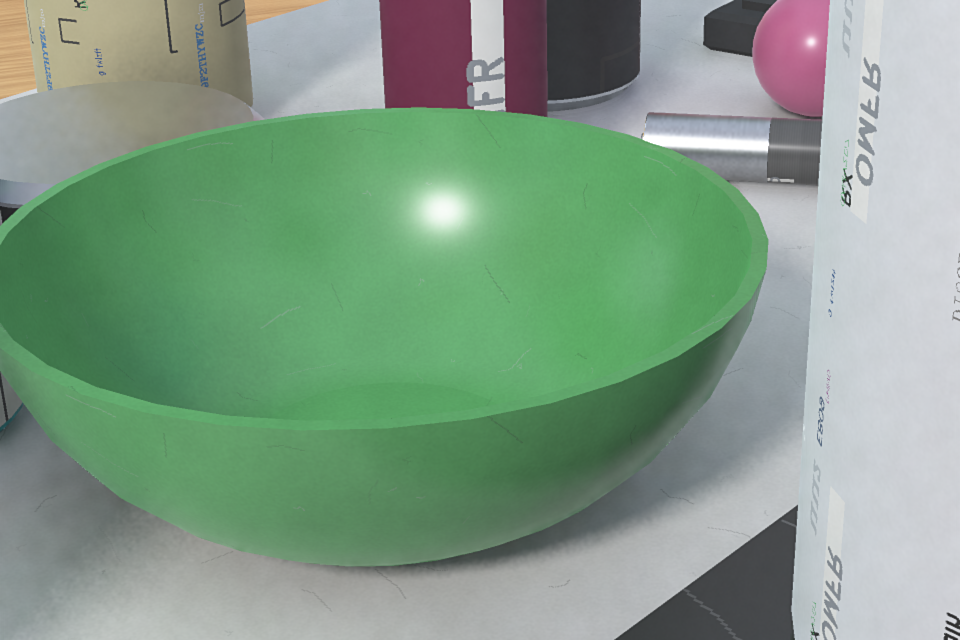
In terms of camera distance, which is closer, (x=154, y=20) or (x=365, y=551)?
(x=365, y=551)

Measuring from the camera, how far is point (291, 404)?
0.368m

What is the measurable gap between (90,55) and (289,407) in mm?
181

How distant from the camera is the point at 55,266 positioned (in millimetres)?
351

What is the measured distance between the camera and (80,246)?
359 mm

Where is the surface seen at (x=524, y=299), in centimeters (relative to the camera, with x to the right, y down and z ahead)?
(1.0, -0.5, 38.4)

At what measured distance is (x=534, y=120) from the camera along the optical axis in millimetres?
386

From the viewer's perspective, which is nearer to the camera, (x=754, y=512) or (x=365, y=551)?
(x=365, y=551)

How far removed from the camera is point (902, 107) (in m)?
0.177

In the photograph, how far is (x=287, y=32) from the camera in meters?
0.634

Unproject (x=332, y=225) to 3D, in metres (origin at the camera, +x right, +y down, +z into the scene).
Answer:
(-0.034, -0.022, 0.395)

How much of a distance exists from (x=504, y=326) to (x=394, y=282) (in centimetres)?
2.9

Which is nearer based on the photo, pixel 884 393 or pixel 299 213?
pixel 884 393

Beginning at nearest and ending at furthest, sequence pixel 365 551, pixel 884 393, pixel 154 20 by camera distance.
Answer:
pixel 884 393, pixel 365 551, pixel 154 20

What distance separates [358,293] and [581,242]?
52 mm

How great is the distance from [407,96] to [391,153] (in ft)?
0.203

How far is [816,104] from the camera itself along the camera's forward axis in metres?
0.521

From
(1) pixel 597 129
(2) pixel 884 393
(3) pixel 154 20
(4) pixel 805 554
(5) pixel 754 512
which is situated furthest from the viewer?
(3) pixel 154 20

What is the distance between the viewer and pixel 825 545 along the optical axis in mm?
210

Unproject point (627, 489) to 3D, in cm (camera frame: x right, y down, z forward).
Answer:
(2.9, 3.4, 34.1)

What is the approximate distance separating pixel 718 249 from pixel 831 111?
0.492 feet

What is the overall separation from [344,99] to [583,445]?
30.6 cm

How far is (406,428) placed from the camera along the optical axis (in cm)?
26.2
